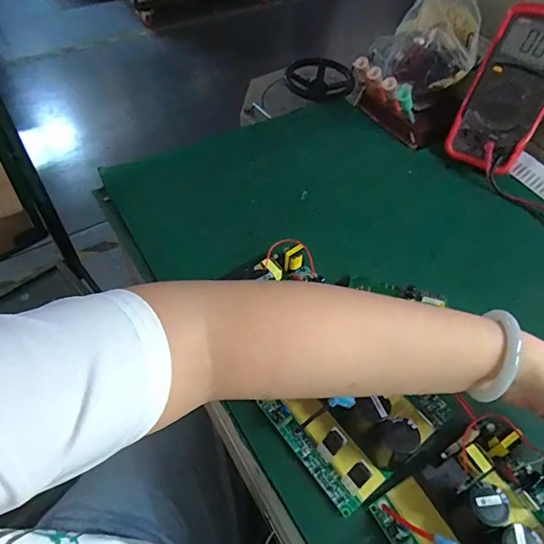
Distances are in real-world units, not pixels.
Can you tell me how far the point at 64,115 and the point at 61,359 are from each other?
2525 millimetres

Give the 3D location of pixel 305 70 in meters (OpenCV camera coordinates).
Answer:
(0.079, -0.479, 1.038)

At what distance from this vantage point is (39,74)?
2.371 metres

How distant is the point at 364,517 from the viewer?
352 mm

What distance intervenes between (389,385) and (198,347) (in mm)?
132

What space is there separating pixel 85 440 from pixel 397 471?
10.52 inches

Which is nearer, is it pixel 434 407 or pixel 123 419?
pixel 123 419

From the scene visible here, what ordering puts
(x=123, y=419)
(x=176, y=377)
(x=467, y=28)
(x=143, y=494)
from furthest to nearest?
(x=467, y=28), (x=143, y=494), (x=176, y=377), (x=123, y=419)

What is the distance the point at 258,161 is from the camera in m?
0.615

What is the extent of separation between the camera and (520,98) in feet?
1.795

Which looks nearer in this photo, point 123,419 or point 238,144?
point 123,419

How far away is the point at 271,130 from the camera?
63.7 centimetres

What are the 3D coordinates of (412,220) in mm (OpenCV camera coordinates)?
(208, -76, 642)

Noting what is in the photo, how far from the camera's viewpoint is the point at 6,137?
0.884 m

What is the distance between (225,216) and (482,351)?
409 mm

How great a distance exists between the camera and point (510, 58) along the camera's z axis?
53.3 cm

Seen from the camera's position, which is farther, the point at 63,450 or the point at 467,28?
the point at 467,28

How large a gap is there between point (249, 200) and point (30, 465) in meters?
0.453

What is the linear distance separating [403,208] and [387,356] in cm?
40.7

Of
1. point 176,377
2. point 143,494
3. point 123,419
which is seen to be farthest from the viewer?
point 143,494

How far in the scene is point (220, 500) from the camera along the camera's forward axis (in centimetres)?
52.4

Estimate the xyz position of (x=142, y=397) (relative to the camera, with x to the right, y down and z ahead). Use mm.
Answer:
(-66, 64, 226)

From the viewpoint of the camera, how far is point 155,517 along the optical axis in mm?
505
